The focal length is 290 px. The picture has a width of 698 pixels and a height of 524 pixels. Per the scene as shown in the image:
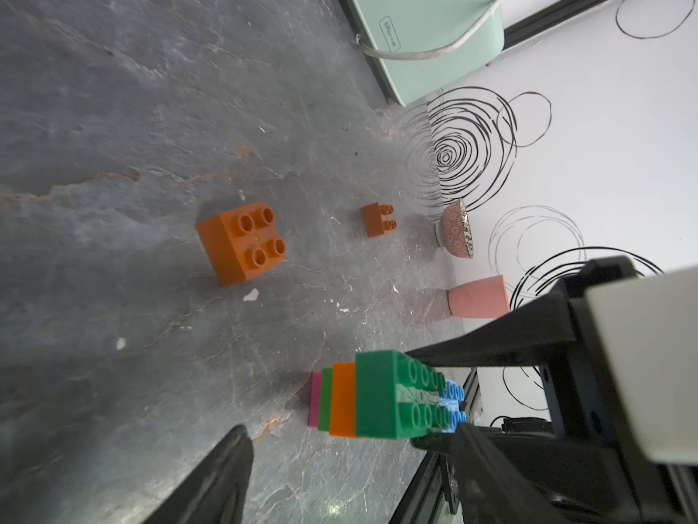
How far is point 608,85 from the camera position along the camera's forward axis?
62.3cm

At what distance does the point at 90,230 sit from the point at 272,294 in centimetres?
9.1

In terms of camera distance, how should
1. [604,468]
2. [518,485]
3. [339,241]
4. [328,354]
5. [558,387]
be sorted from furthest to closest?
[339,241], [328,354], [558,387], [604,468], [518,485]

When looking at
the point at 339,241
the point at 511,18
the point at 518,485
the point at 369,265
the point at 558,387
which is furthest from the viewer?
the point at 511,18

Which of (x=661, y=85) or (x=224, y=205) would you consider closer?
(x=224, y=205)

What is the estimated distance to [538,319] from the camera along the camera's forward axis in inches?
4.93

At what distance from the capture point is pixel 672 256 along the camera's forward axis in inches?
22.21

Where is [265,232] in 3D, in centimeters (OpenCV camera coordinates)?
(-4.4, -1.5, 15.4)

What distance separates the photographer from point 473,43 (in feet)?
1.203

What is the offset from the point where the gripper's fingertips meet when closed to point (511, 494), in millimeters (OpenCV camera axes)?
(35, -5, -33)

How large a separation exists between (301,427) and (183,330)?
94 mm

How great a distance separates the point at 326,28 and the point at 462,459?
0.367 m

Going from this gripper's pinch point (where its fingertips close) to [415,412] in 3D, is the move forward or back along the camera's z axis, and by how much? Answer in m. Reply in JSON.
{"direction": "forward", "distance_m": 0.029}

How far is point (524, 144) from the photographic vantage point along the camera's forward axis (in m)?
0.699

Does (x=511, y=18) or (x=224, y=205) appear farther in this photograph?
(x=511, y=18)

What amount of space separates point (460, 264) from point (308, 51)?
0.613 meters

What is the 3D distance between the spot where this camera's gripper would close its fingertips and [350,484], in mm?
152

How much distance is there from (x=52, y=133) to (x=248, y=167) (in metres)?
0.088

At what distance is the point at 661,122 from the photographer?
22.82 inches

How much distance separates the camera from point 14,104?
0.308ft

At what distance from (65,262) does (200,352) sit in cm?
5.9

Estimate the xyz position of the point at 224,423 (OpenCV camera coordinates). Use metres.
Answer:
(-0.058, 0.071, 0.136)

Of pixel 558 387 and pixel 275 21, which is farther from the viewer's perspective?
pixel 275 21

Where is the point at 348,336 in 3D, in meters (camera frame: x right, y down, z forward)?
(0.000, 0.059, 0.244)

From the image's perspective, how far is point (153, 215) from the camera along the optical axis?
0.410 ft

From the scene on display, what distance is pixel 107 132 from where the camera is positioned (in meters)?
0.115

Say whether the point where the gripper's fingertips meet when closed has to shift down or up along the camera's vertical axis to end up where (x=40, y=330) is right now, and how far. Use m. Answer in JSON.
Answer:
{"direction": "up", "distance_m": 0.032}
